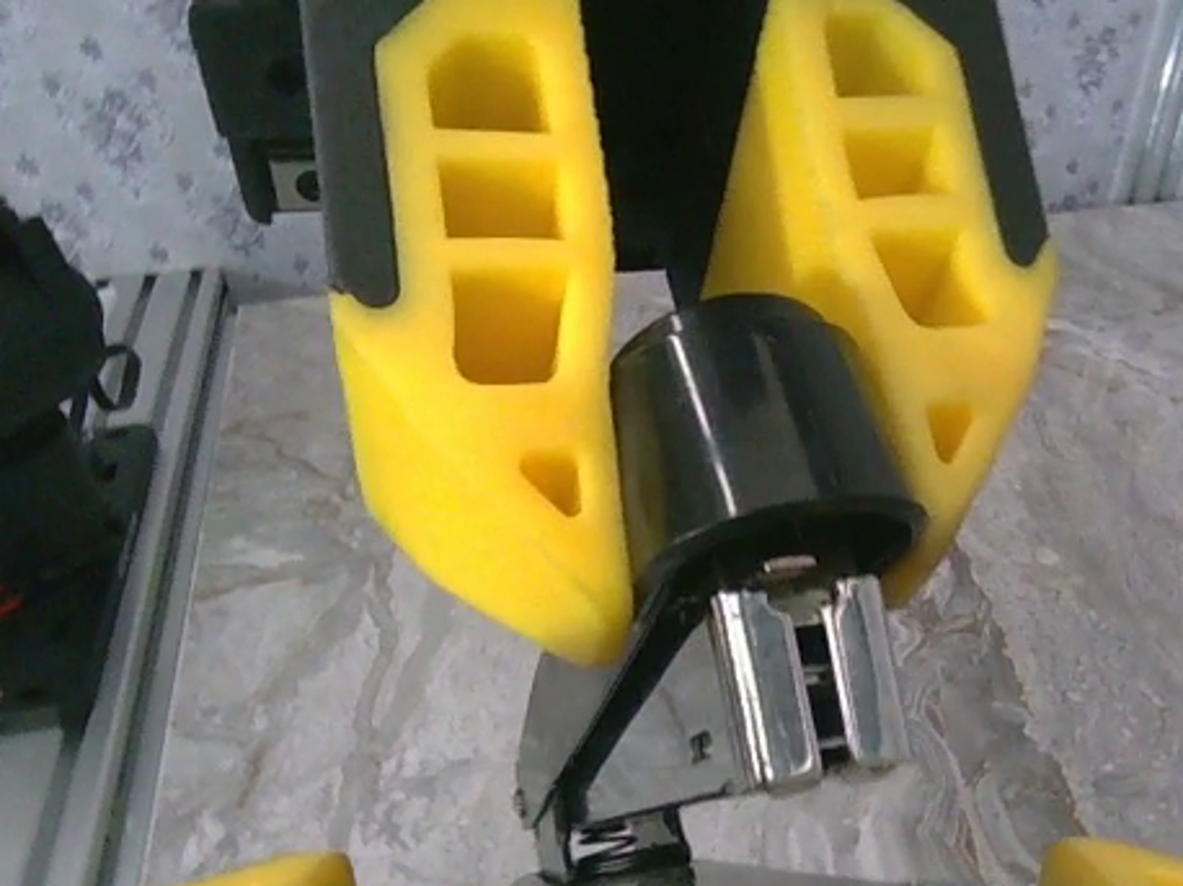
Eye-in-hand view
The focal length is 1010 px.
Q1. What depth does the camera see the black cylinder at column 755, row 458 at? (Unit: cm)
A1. Approximately 8 centimetres.

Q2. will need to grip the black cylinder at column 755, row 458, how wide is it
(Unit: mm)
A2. That'd be about 23 millimetres.

